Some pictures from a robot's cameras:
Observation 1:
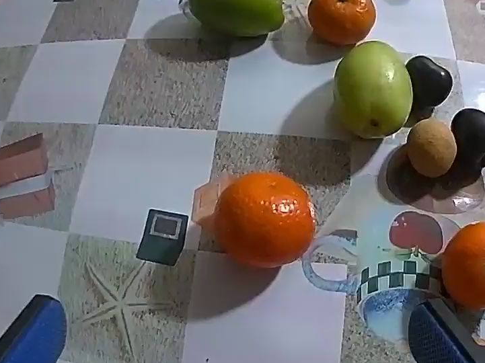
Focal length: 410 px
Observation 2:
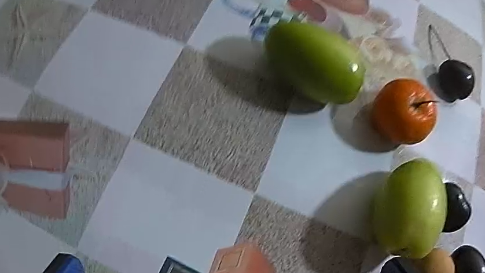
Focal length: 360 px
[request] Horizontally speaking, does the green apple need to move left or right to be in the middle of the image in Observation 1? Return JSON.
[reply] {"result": "left"}
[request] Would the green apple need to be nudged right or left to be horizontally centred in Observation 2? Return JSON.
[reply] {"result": "left"}
